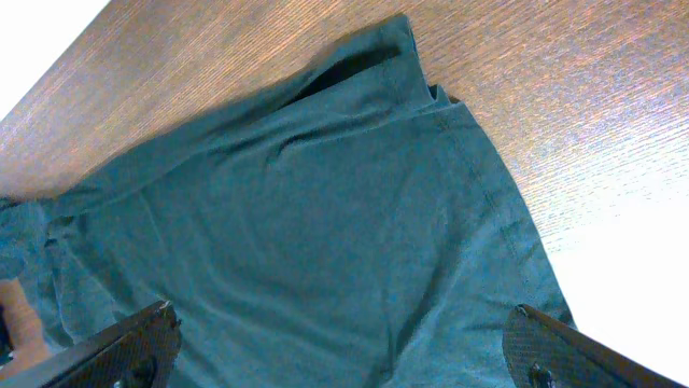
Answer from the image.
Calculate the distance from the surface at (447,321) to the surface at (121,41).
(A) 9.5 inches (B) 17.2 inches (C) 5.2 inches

B

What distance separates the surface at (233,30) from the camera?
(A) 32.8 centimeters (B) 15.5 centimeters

A

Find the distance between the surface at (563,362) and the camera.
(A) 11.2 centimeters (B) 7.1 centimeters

B

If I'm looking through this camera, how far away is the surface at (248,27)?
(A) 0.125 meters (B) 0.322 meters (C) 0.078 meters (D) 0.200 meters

B

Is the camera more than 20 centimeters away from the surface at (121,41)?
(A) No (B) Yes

B

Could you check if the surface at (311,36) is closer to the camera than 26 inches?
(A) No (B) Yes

B

